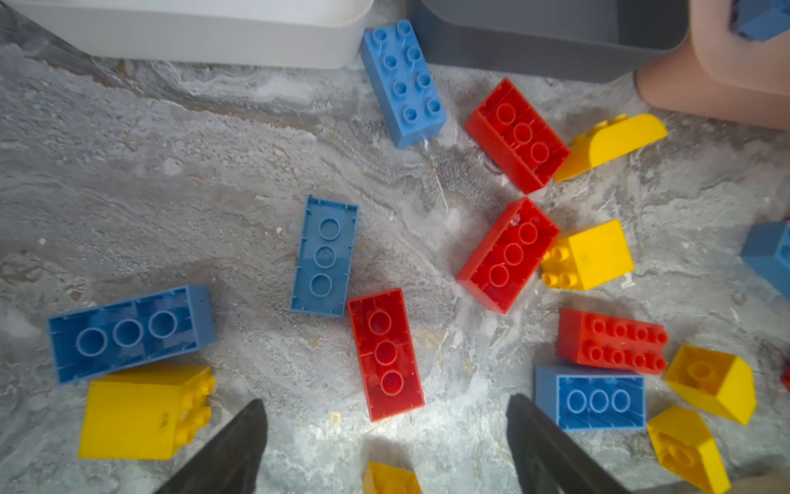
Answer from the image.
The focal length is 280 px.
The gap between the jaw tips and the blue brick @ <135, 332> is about 13.8 centimetres.
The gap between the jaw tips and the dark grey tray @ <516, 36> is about 20.0 centimetres.
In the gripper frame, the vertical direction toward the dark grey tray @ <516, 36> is up.
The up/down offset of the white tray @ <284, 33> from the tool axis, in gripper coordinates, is 12.0 centimetres up.
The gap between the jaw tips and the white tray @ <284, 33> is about 17.9 centimetres.
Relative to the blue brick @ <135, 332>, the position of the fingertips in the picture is lower.
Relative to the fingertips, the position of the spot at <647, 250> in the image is higher.
